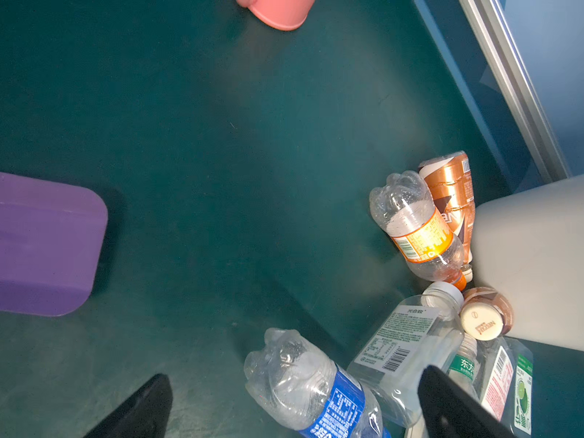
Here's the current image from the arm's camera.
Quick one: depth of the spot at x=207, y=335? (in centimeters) about 18.5cm
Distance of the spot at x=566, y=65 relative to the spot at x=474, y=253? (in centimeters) about 29.3cm
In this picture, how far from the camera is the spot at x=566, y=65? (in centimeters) about 37.9cm
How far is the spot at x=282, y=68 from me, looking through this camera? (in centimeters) about 26.6cm
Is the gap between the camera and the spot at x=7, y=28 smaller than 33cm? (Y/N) Y
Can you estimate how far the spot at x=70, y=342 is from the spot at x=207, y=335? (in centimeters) about 8.3cm
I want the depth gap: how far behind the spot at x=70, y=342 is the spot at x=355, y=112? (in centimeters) about 16.4cm
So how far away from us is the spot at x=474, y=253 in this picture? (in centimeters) about 36.4cm
